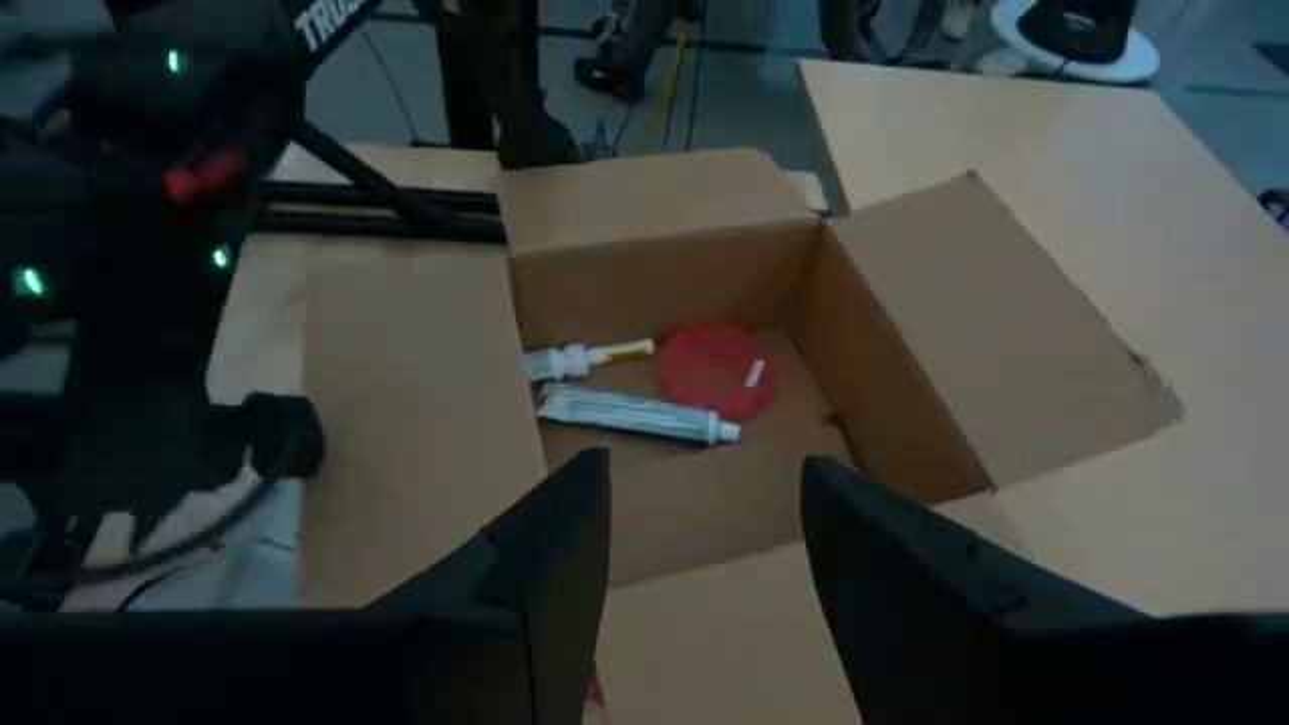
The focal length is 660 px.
Input: How wide must the gripper open to fit around the red round disc?
Output: Around 5.0 in, I'd say.
Input: Work out how far the red round disc is from the camera's viewpoint.
Output: The depth is 27.0 in.
Input: Compute the depth of the small white bottle at <556, 363> in camera coordinates.
Output: It's about 26.6 in away.
